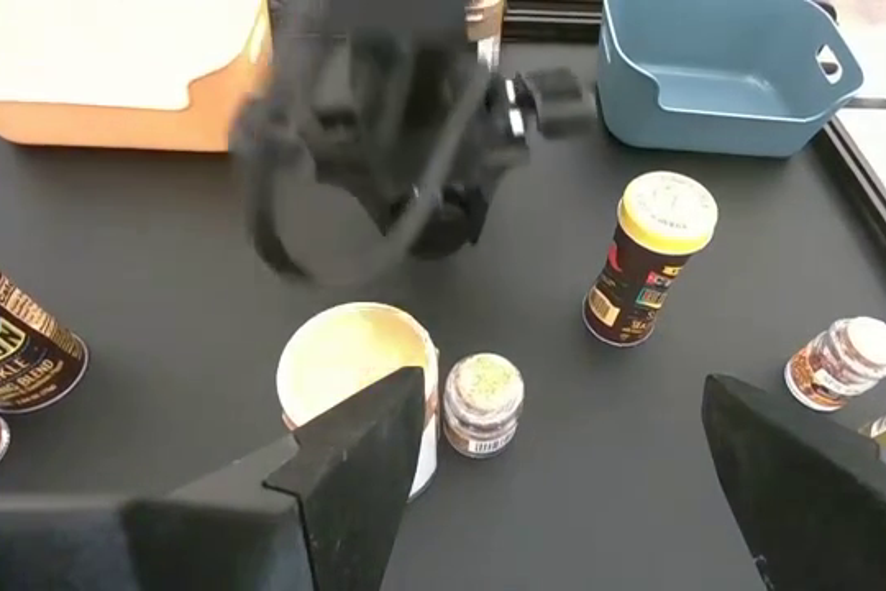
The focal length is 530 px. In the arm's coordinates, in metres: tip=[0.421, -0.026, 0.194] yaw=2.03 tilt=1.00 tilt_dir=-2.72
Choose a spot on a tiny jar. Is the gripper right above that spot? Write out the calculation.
Tiny jar: pixel (486, 384)
Where the gripper would land: (513, 566)
Offset right in the picture: about -0.018 m
Offset up in the picture: about 0.068 m
Picture right, in the arm's axes = (cos(yaw), sin(yaw)) = (cos(2.03), sin(2.03)) = (-0.443, 0.896)
Picture up, in the arm's axes = (-sin(yaw), cos(yaw)) = (-0.896, -0.443)
Move = offset right * picture right + offset up * picture up = -0.018 * (-0.443, 0.896) + 0.068 * (-0.896, -0.443) = (-0.053, -0.046) m
New position = tip + move = (0.421, -0.026) + (-0.053, -0.046) = (0.368, -0.072) m
Distance to move = sqrt((-0.053)^2 + (-0.046)^2) = 0.070 m
Lined up (within 0.02 m)? 0.070 >= 0.02, so no
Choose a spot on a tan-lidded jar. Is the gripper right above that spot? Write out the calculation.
Tan-lidded jar: pixel (668, 206)
Where the gripper would land: (513, 566)
Offset right in the picture: about 0.070 m
Offset up in the picture: about 0.147 m
Picture right, in the arm's axes = (cos(yaw), sin(yaw)) = (cos(2.03), sin(2.03)) = (-0.443, 0.896)
Picture up, in the arm's axes = (-sin(yaw), cos(yaw)) = (-0.896, -0.443)
Move = offset right * picture right + offset up * picture up = 0.070 * (-0.443, 0.896) + 0.147 * (-0.896, -0.443) = (-0.163, -0.002) m
New position = tip + move = (0.421, -0.026) + (-0.163, -0.002) = (0.258, -0.028) m
Distance to move = sqrt((-0.163)^2 + (-0.002)^2) = 0.163 m
Lined up (within 0.02 m)? 0.163 >= 0.02, so no
